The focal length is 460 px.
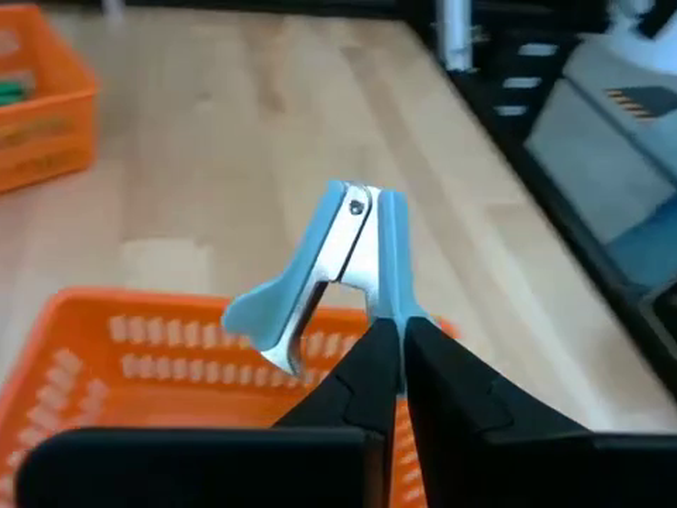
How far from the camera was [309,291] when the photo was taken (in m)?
0.121

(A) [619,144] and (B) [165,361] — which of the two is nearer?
(B) [165,361]

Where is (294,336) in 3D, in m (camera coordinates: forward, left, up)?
(0.124, 0.012, -0.022)

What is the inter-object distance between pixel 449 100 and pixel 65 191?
12.53 inches

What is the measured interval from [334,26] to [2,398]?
0.457m

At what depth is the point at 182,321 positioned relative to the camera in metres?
0.180

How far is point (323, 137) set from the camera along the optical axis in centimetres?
35.2

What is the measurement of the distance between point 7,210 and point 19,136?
0.045 m

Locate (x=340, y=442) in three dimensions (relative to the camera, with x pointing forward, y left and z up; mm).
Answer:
(34, 0, -14)

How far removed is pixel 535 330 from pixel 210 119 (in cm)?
27.0

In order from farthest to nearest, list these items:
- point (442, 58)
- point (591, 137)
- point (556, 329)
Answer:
point (591, 137), point (442, 58), point (556, 329)

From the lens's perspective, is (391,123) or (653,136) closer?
(391,123)

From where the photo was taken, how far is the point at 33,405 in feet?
0.498

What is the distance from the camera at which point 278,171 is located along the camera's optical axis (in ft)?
1.047

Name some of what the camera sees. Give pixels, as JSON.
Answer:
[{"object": "pale blue staple remover", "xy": [325, 275]}]

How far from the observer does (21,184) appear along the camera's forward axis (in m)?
0.269

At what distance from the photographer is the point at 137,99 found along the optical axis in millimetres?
348

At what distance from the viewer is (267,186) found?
12.08 inches
